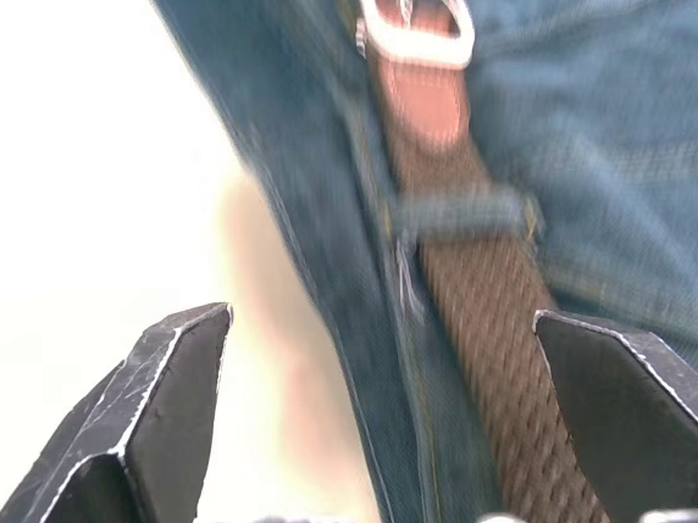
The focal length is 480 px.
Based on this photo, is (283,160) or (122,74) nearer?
(283,160)

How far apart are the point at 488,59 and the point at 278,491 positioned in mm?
164

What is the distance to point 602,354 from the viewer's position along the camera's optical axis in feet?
0.251

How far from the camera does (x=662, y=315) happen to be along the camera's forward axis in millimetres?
142

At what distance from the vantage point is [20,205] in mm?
170

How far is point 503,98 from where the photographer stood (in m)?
0.172

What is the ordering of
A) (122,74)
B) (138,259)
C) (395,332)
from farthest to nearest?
(122,74) > (138,259) > (395,332)

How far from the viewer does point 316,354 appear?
0.478 feet

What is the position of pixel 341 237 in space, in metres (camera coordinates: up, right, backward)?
(0.007, -0.002, -0.142)

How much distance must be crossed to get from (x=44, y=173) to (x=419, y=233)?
0.141 metres

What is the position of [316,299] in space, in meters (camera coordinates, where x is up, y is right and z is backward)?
(-0.011, -0.009, -0.141)

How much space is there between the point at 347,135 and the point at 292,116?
2.3 cm

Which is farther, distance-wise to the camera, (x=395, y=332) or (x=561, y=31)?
(x=561, y=31)

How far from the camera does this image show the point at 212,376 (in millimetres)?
87

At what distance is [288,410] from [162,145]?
0.361 ft

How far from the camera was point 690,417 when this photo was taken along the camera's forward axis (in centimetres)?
5.9

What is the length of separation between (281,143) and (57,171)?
87 millimetres

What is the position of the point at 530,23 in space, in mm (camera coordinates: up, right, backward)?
(93, 71, -186)

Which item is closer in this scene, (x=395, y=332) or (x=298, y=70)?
(x=395, y=332)

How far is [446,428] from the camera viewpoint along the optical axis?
0.121 metres

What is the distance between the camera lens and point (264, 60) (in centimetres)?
17.1

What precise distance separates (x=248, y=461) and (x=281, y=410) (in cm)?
1.6

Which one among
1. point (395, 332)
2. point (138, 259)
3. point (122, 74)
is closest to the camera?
point (395, 332)
